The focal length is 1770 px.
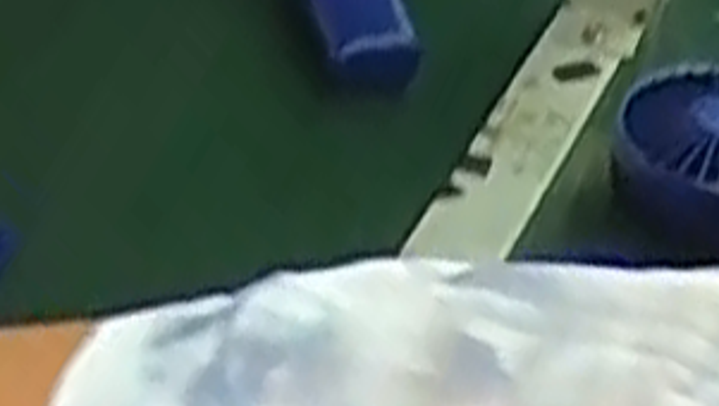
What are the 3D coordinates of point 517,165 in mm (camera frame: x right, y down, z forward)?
(63, -15, 708)

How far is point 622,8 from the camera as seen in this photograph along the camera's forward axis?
0.735 m

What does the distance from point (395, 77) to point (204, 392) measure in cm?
42.1

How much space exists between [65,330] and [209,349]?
45 millimetres

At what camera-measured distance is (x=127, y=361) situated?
350 mm

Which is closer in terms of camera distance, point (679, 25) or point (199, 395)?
point (199, 395)

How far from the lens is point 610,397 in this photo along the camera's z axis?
0.310m

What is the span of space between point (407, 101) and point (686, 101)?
127 millimetres

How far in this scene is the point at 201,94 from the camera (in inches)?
32.71

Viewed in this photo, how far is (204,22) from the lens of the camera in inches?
32.26

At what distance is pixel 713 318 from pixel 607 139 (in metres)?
0.371

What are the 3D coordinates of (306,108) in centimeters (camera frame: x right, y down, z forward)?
(-2.3, -4.2, 78.5)

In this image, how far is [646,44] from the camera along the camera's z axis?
2.454ft

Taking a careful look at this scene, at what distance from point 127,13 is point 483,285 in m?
0.550

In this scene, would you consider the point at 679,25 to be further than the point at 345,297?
Yes

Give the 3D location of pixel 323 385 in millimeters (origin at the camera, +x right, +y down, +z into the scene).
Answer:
(-7, 34, 327)

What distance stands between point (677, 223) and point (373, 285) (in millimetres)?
360

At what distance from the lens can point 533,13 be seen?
757 mm

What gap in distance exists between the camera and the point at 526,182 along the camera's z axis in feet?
2.276

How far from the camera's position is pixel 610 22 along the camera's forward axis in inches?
29.10
